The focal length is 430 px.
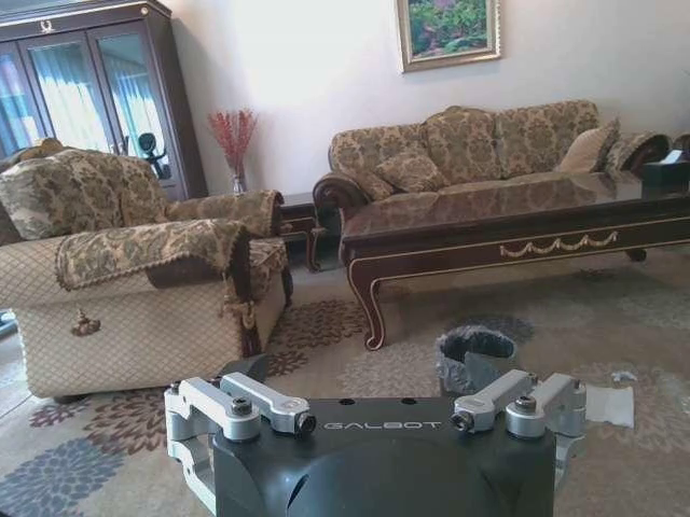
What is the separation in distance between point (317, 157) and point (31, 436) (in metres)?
2.740

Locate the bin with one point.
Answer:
(475,360)

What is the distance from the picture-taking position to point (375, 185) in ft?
9.525

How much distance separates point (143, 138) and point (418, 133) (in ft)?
6.959

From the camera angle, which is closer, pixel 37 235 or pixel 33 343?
pixel 37 235

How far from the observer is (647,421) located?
3.831 feet

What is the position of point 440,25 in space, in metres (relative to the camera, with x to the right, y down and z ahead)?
(0.732, -1.870, 3.300)

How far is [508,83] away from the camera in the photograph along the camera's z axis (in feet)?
11.180

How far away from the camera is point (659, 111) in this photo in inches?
134.31

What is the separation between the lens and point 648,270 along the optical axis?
221.6cm

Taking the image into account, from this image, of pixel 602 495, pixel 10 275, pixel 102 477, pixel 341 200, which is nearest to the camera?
pixel 602 495

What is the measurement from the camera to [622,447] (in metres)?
1.091

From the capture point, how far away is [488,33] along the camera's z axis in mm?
3302

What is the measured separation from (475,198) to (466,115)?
1451 mm

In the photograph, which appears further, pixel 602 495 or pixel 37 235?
pixel 37 235

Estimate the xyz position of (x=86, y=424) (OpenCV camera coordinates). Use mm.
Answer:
(-945, 586, 1531)

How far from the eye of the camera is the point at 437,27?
330.4cm

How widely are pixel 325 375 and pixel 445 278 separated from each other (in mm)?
1172
